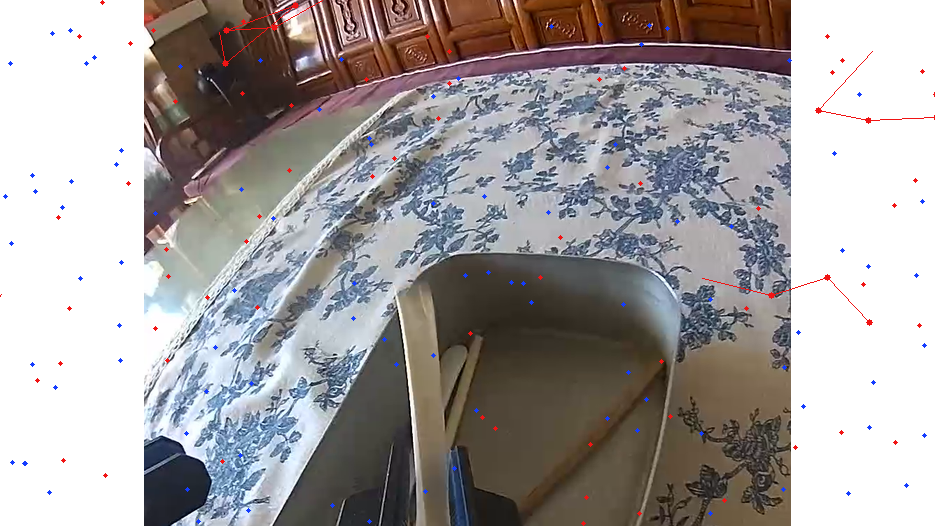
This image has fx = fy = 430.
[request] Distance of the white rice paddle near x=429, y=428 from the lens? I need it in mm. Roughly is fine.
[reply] Roughly 118 millimetres from the viewpoint.
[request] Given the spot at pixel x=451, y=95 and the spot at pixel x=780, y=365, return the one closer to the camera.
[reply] The spot at pixel x=780, y=365.
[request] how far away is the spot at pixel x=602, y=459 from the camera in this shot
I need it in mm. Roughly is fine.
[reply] Depth: 165 millimetres.
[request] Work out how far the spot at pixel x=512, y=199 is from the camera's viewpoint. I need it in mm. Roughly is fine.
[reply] I'd say 333 millimetres.
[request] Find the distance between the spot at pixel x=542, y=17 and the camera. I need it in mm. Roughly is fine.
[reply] The camera is 1084 millimetres from the spot at pixel x=542, y=17.
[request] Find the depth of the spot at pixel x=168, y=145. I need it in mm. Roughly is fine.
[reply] Its depth is about 1331 millimetres.
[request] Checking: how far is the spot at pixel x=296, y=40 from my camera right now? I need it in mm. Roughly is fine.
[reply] 1473 millimetres, roughly.
